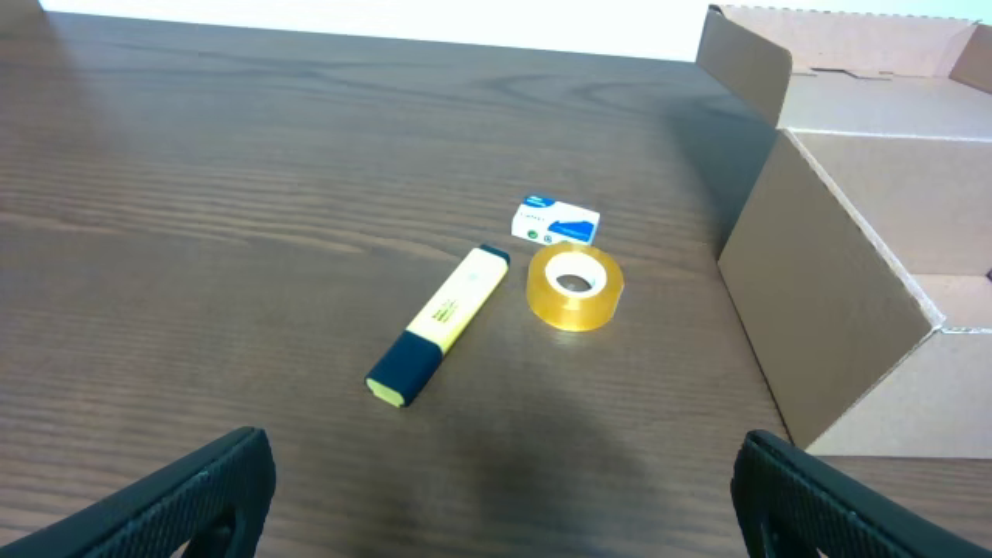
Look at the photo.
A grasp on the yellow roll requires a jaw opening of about 5.2 cm.
